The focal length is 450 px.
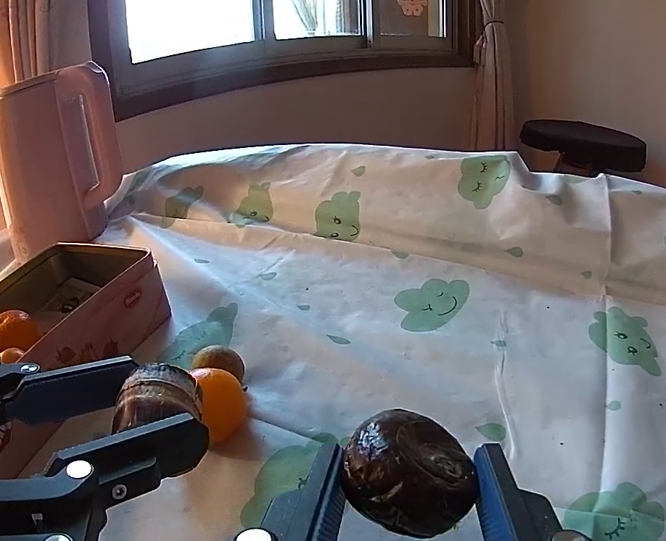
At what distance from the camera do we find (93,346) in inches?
9.41

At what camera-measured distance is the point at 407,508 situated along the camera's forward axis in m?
0.09

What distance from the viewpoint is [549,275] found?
0.946 ft

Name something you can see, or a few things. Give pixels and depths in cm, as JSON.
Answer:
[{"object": "small fruit", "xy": [218, 360], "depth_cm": 21.7}, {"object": "dark cake", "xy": [409, 483], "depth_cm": 9.1}, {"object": "table", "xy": [474, 291], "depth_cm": 28.8}]

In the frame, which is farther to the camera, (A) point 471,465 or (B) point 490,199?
(B) point 490,199

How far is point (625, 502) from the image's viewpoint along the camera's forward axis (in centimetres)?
12.7

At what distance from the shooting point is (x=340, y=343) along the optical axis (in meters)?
0.25

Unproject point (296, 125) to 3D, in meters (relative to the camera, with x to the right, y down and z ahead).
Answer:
(-0.142, -0.519, 1.541)

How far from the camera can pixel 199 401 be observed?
0.519 ft

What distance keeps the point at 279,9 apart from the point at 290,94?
14.06 inches

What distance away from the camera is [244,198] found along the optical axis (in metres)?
0.43

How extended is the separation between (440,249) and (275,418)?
187mm

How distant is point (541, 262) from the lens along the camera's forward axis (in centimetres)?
29.3

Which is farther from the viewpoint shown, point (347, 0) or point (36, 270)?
point (347, 0)

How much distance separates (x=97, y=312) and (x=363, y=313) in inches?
6.50

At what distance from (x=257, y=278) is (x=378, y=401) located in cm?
15.8

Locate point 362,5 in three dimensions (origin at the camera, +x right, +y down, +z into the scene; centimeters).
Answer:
(7.5, -113.3, 165.2)
